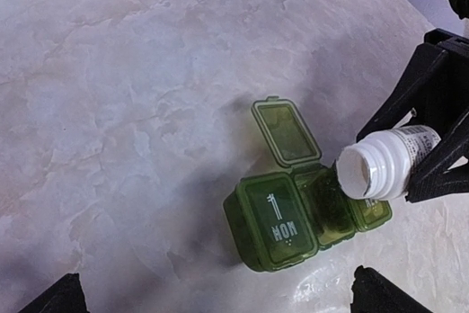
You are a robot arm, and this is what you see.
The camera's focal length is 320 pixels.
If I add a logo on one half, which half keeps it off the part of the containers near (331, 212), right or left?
left
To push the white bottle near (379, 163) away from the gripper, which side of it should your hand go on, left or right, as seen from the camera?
left
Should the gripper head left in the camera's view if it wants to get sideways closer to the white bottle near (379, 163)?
no
